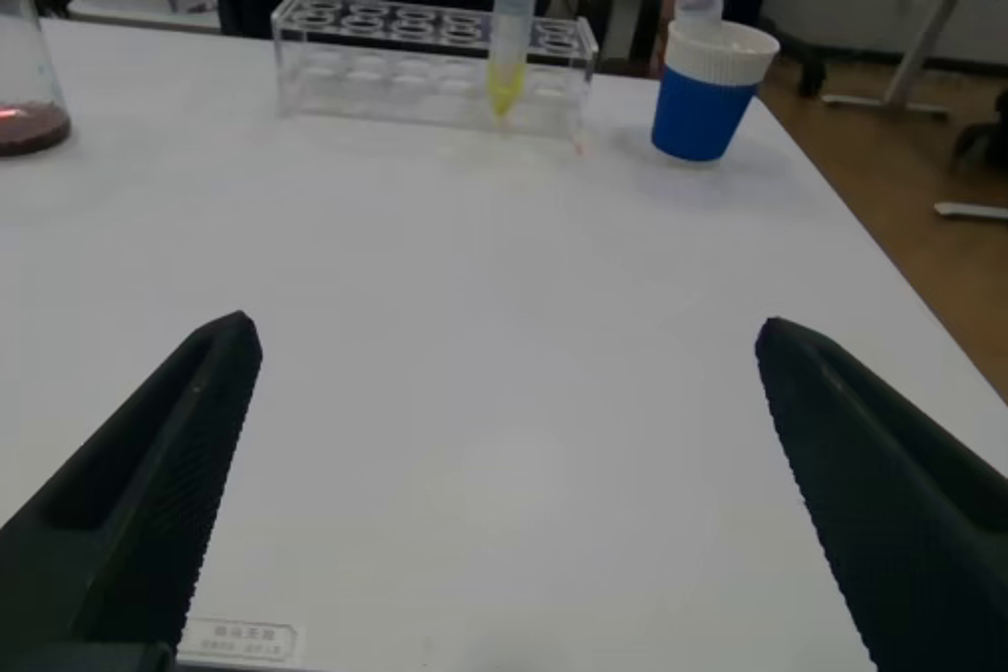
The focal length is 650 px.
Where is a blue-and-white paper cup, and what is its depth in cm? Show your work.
Location: (714, 62)
Edge pixels: (661, 84), (750, 98)
Apparent span = sqrt((750 - 661)**2 + (98 - 84)**2) = 90 px
Physical span ~ 6.3 cm
Distance = focal length * physical span / apparent span = 650 * 6.3 / 90 = 45.5 cm
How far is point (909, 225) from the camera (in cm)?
199.1
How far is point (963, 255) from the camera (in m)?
1.887
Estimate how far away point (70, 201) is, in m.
0.396
